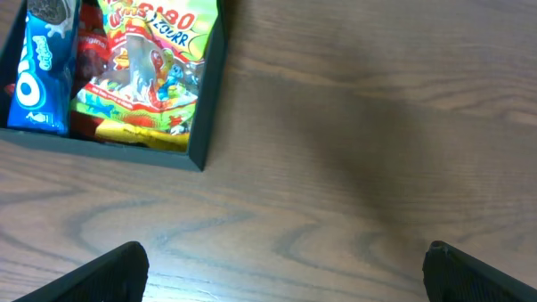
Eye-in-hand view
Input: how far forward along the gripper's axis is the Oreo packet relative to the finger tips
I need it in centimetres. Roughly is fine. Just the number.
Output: 21
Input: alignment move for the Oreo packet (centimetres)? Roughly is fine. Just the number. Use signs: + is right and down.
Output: -22, -4
